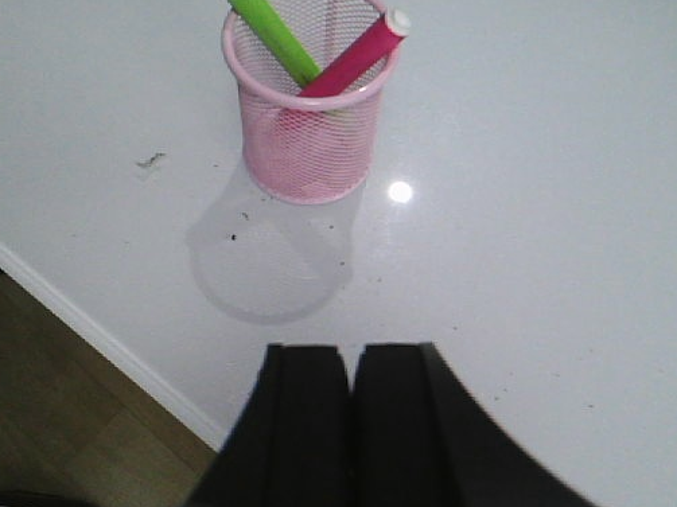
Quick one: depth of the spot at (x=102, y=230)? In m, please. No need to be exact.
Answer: 0.38
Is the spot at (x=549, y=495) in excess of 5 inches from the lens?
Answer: No
